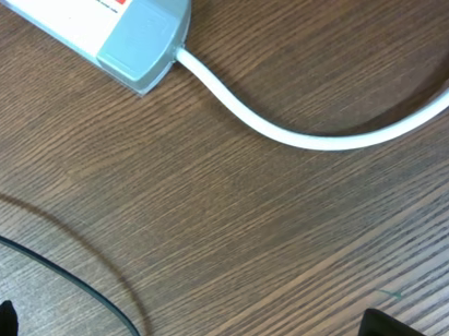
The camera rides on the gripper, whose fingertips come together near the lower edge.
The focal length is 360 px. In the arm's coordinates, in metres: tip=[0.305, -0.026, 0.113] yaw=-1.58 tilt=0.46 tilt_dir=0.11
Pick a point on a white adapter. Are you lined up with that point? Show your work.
White adapter: at (127, 33)
Going straight down, the gripper lands at: (200, 257)
Error right in the picture ≈ -0.040 m
Error up in the picture ≈ 0.128 m
Picture right, in the arm's axes = (cos(yaw), sin(yaw)) = (cos(-1.58), sin(-1.58)) = (-0.009, -1.000)
Picture up, in the arm's axes = (-sin(yaw), cos(yaw)) = (1.000, -0.009)
Move = error right · picture right + error up · picture up = -0.040 · (-0.009, -1.000) + 0.128 · (1.000, -0.009) = (0.128, 0.039) m
Goal = tip + move = (0.305, -0.026) + (0.128, 0.039) = (0.433, 0.013) m
Distance to move = √(0.128² + 0.039²) = 0.134 m
Lined up (within 0.02 m)? 0.134 ≥ 0.02, so no
